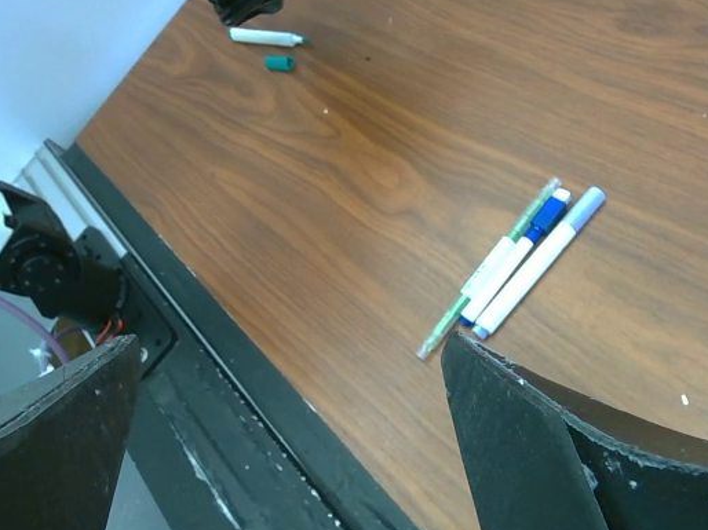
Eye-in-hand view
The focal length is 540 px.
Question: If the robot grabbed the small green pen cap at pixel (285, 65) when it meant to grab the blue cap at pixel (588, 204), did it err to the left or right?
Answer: Left

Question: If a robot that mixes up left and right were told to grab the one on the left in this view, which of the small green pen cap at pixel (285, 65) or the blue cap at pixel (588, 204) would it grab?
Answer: The blue cap

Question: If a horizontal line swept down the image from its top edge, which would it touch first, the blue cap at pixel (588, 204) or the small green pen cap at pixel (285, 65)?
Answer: The small green pen cap

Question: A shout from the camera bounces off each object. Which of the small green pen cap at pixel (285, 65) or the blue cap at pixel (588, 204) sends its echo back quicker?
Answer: The blue cap

